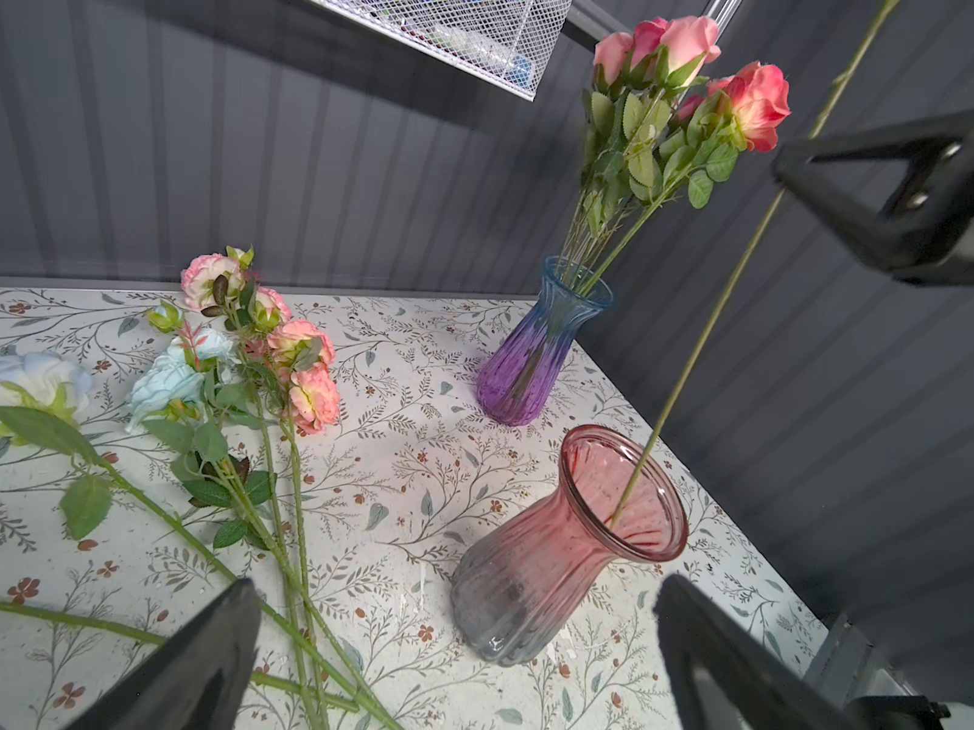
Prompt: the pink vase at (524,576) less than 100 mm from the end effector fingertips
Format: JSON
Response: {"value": false}

